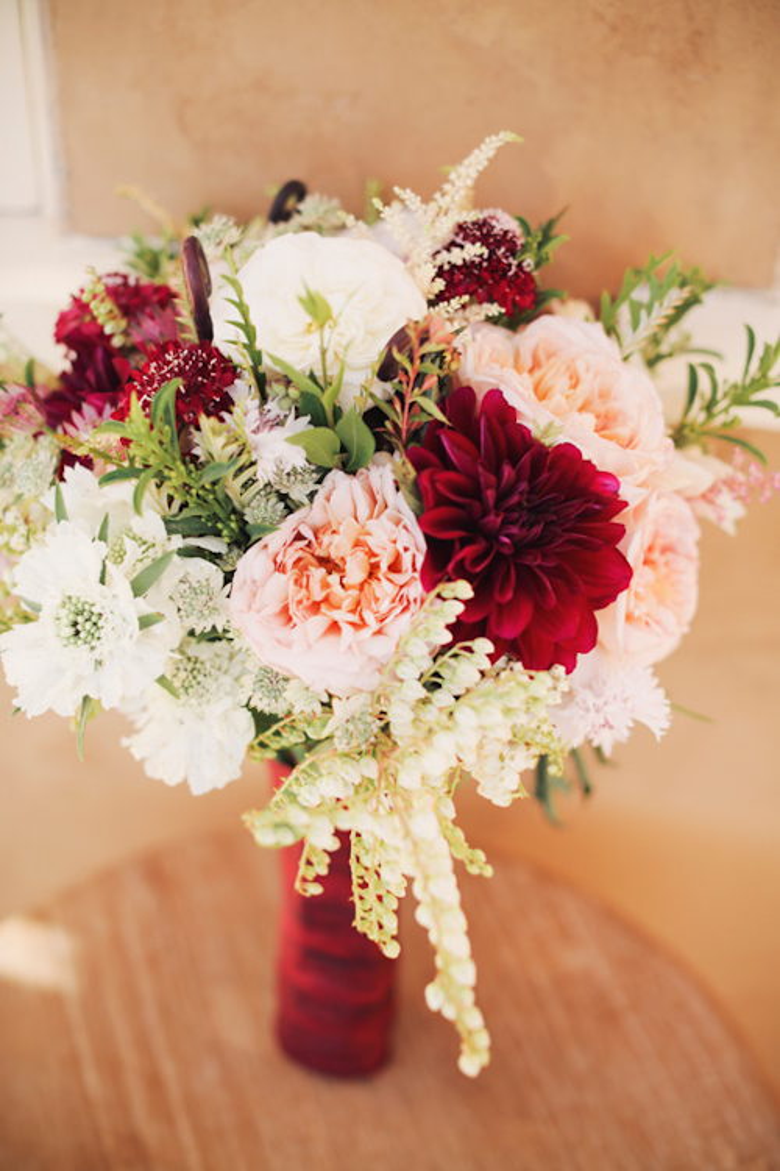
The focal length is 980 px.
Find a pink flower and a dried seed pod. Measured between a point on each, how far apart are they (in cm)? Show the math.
Pink flower: pixel (334, 584), depth: about 38.3 cm
Dried seed pod: pixel (197, 286), depth: about 39.8 cm
Difference across the image: about 13.4 cm
Depth difference = 39.8 - 38.3 = 1.5 cm
Straight-line distance = sqrt(difference across the image^2 + depth difference^2) = sqrt(13.4^2 + 1.5^2) = 13.5 cm
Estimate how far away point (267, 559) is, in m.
0.384
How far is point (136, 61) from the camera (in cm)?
54.8
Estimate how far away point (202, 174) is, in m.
0.578
